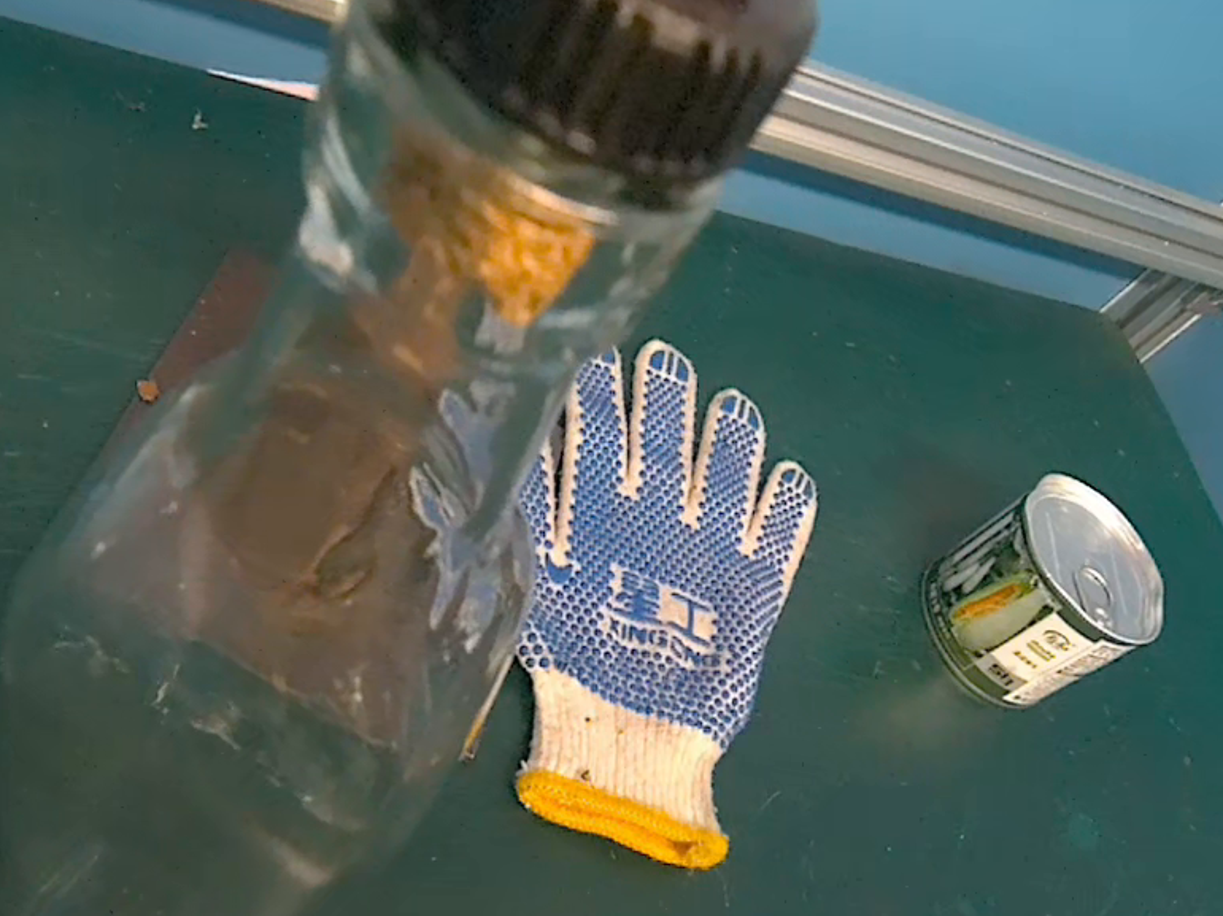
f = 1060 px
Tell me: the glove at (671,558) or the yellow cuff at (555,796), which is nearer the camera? yellow cuff
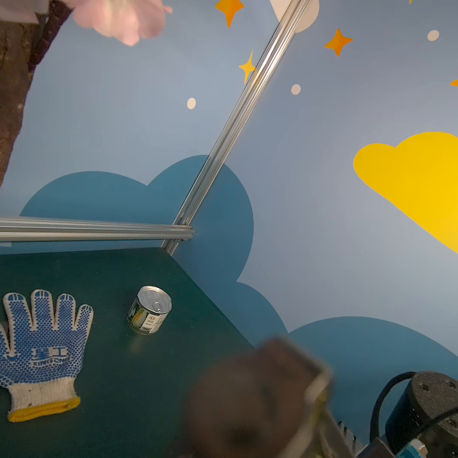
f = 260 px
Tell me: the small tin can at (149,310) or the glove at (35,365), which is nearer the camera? glove
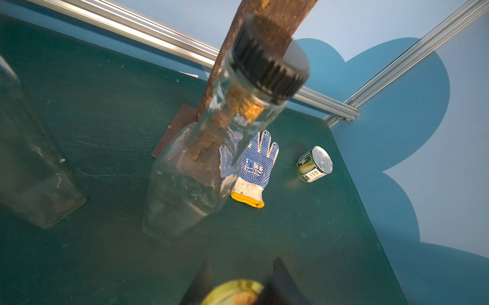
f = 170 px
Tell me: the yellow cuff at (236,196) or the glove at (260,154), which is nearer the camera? yellow cuff
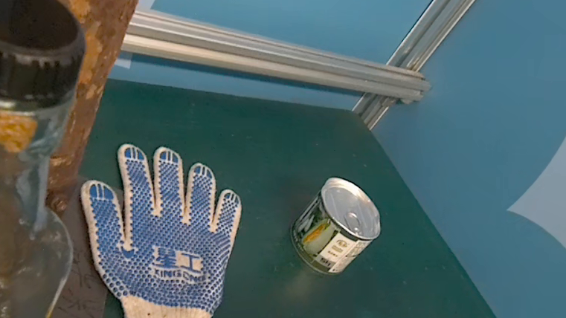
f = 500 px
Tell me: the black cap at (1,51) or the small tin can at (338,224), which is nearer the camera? black cap
